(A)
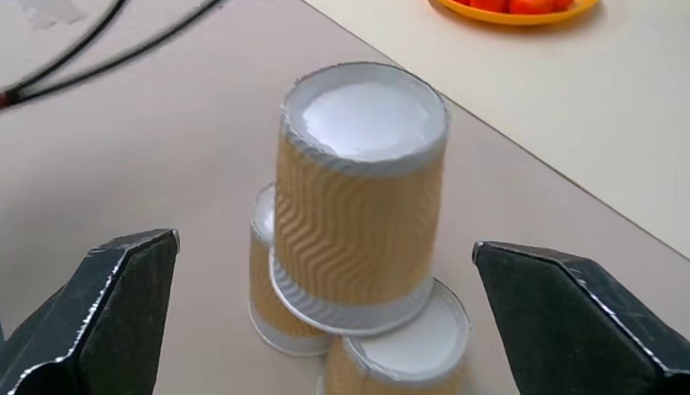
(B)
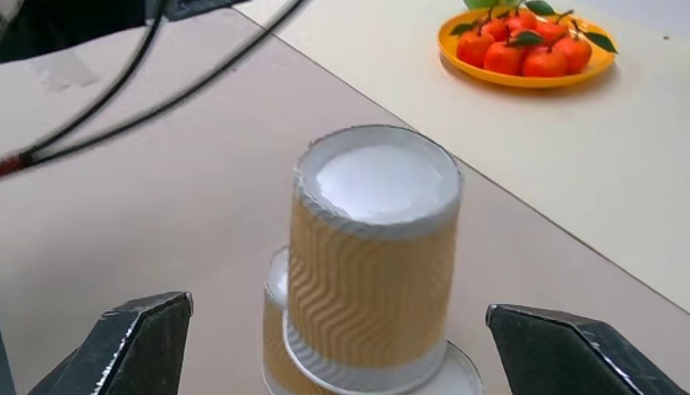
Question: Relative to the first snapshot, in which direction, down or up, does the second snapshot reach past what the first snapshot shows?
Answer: Up

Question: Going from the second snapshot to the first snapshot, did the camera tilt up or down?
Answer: Down

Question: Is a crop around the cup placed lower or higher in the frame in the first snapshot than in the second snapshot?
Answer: Higher

